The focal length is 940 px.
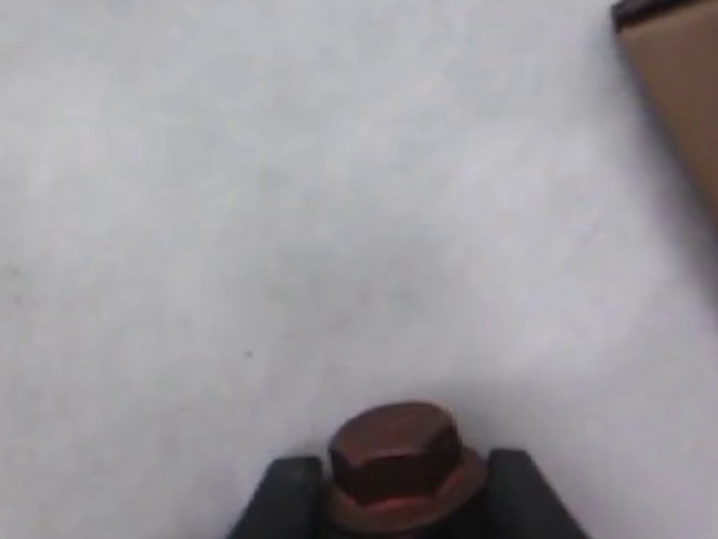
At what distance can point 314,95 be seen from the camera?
0.105 m

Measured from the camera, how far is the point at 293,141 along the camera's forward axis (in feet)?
0.347

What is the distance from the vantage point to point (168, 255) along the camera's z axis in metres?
0.107

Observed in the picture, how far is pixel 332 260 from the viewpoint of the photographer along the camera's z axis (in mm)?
109

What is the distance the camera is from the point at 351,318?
0.110m

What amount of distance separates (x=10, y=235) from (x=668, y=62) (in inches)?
2.90

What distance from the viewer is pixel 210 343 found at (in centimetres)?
10.9

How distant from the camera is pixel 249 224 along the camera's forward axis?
107 millimetres

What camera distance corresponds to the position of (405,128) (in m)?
0.107

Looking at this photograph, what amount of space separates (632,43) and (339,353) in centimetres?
4.9

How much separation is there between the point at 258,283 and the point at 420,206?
0.021 m

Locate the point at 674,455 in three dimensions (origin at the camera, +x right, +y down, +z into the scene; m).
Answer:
(0.039, 0.023, 0.117)

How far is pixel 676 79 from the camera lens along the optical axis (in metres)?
0.100

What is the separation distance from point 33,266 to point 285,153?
0.030m

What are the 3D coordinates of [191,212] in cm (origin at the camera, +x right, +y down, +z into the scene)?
(-1.9, -0.6, 10.6)

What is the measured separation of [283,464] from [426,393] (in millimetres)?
19

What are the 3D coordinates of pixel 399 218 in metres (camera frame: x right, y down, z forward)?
(0.005, -0.006, 0.109)
